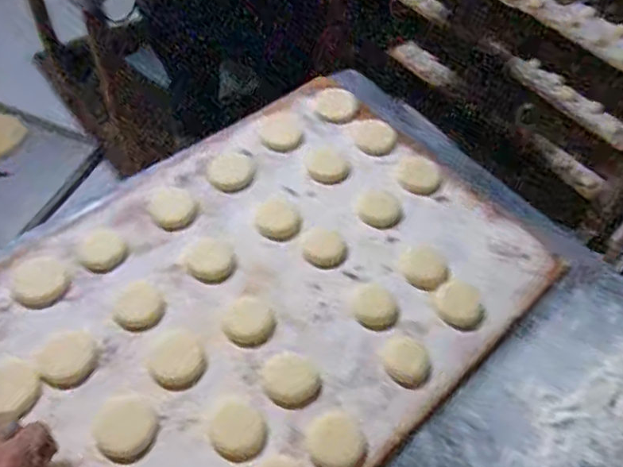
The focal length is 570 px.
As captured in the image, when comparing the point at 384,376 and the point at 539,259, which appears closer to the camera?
the point at 384,376

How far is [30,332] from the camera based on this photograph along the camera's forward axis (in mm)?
558

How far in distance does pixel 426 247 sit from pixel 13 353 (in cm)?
43.8

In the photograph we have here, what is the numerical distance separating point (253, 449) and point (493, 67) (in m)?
1.49

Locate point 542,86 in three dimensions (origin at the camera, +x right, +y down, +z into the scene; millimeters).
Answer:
(673, -430, 1643)

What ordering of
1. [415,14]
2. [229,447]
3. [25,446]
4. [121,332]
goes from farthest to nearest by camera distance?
[415,14] → [121,332] → [229,447] → [25,446]

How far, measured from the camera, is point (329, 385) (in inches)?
21.55

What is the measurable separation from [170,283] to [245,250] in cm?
9.0

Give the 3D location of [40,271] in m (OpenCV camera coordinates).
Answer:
(-0.285, 0.040, 0.601)

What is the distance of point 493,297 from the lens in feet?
2.01

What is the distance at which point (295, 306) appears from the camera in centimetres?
59.6

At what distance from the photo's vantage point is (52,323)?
1.858 feet

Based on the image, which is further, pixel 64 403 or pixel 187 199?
pixel 187 199

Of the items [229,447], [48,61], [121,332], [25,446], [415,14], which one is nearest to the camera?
[25,446]

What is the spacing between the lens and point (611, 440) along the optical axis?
542mm

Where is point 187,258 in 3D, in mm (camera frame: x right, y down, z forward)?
(-135, 27, 620)

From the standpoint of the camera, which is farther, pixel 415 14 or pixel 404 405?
pixel 415 14

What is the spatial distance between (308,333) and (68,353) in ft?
0.76

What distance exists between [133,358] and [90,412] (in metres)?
0.06

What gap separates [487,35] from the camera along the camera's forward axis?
165.5 centimetres

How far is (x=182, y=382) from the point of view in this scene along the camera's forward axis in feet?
1.77

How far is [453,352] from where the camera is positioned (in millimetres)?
573
